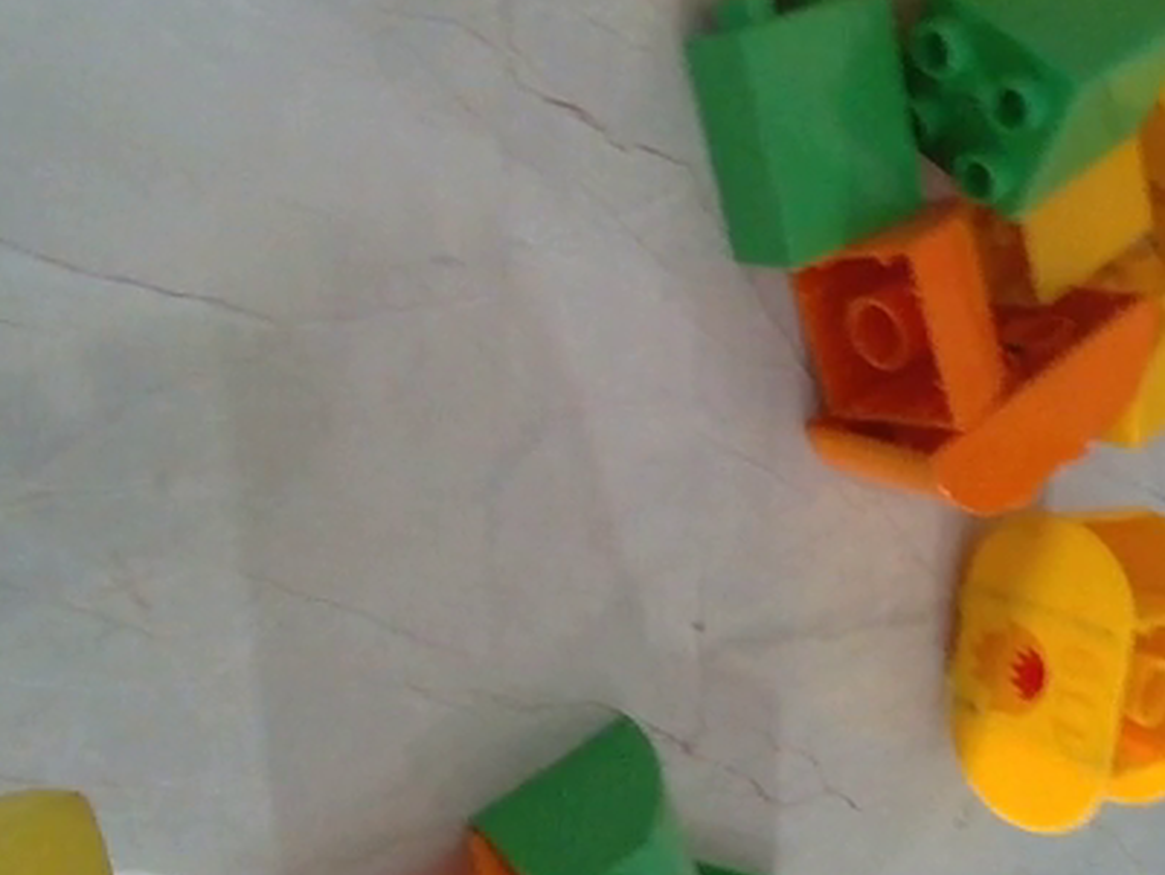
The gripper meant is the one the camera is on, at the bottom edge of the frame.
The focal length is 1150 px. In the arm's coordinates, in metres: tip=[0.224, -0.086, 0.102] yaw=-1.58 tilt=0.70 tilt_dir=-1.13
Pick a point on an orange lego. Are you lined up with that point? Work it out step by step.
Orange lego: at (899, 309)
Going straight down, the gripper lands at: (301, 585)
Offset right in the image ≈ 0.091 m
Offset up in the image ≈ 0.036 m
Image right, in the arm's axes = (cos(yaw), sin(yaw)) = (cos(-1.58), sin(-1.58)) = (-0.009, -1.000)
Image up, in the arm's axes = (-sin(yaw), cos(yaw)) = (1.000, -0.009)
Move = offset right * image right + offset up * image up = 0.091 * (-0.009, -1.000) + 0.036 * (1.000, -0.009) = (0.035, -0.091) m
New position = tip + move = (0.224, -0.086) + (0.035, -0.091) = (0.259, -0.177) m
Distance to move = sqrt(0.035^2 + (-0.091)^2) = 0.097 m
Lined up (within 0.02 m)? 0.097 >= 0.02, so no
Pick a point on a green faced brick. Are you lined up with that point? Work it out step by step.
Green faced brick: at (1047, 42)
Going straight down, the gripper lands at: (301, 585)
Offset right in the image ≈ 0.107 m
Offset up in the image ≈ 0.078 m
Image right, in the arm's axes = (cos(yaw), sin(yaw)) = (cos(-1.58), sin(-1.58)) = (-0.009, -1.000)
Image up, in the arm's axes = (-sin(yaw), cos(yaw)) = (1.000, -0.009)
Move = offset right * image right + offset up * image up = 0.107 * (-0.009, -1.000) + 0.078 * (1.000, -0.009) = (0.077, -0.108) m
New position = tip + move = (0.224, -0.086) + (0.077, -0.108) = (0.301, -0.194) m
Distance to move = sqrt(0.077^2 + (-0.108)^2) = 0.133 m
Lined up (within 0.02 m)? 0.133 >= 0.02, so no
